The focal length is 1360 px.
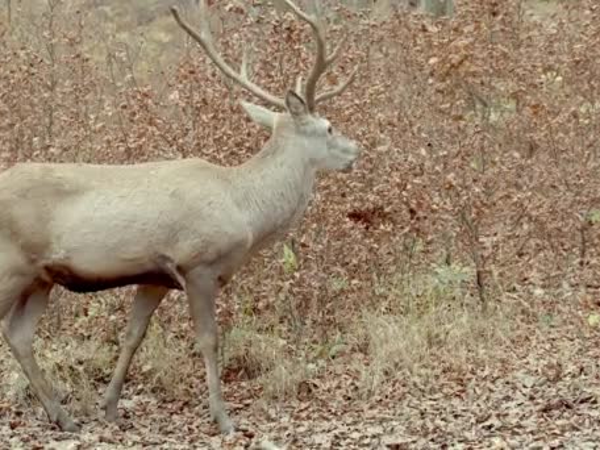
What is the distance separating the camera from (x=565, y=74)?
498 inches

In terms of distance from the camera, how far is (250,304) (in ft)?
34.3

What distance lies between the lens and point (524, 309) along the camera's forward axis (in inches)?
414

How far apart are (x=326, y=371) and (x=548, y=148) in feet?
10.8

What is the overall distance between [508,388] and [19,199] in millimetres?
3449

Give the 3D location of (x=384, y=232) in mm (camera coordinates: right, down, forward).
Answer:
(649, 55, 10435)

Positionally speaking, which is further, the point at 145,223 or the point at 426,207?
the point at 426,207

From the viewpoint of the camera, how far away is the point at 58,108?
38.9ft

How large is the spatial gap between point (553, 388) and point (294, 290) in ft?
7.04

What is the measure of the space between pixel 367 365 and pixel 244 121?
2201 mm

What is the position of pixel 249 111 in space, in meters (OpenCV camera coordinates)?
(-0.36, -0.80, 9.55)

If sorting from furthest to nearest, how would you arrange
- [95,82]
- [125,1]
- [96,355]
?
[125,1] → [95,82] → [96,355]

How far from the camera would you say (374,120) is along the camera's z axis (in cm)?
1085

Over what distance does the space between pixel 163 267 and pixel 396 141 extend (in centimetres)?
319

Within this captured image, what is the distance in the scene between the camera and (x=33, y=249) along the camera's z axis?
28.4ft

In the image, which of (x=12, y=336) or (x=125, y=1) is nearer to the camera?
(x=12, y=336)

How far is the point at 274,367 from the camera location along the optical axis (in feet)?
32.4

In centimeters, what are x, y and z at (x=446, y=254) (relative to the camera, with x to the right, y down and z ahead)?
(121, 24, 1126)

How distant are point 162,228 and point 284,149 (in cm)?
113

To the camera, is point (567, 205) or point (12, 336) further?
point (567, 205)

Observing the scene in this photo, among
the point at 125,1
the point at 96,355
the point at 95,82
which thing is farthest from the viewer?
the point at 125,1

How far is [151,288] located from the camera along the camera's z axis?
930cm

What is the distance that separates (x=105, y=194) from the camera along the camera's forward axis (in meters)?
8.82
